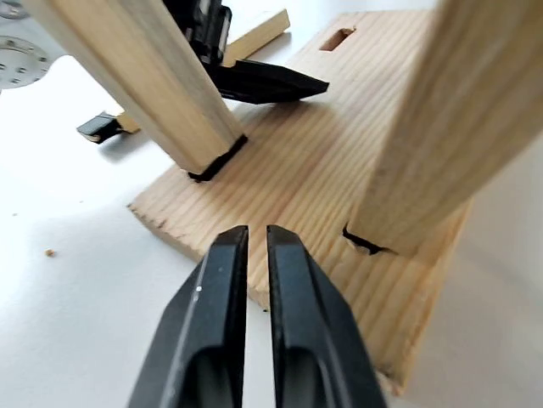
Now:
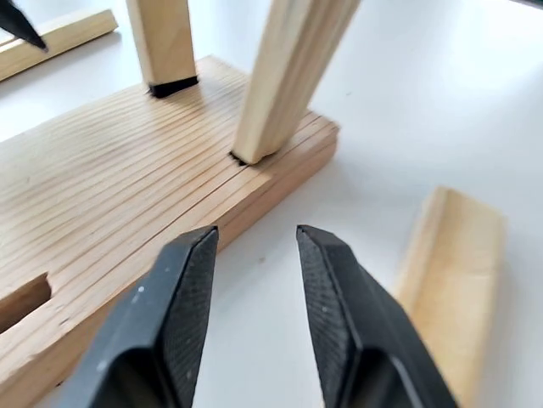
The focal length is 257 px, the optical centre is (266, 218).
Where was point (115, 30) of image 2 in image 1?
[288, 30]
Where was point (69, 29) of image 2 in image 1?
[247, 34]
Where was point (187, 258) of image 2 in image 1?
on the gripper
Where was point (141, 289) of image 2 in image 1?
on the gripper
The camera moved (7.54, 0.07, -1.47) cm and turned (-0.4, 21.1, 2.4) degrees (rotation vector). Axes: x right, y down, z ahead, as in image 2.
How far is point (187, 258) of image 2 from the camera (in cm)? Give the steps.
Match in image 1: it moves with the camera, so can't triangulate
Depth by eye ≈ 7.0 cm
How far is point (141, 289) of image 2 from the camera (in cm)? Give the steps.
Match in image 1: it moves with the camera, so can't triangulate
Depth by eye ≈ 6.2 cm
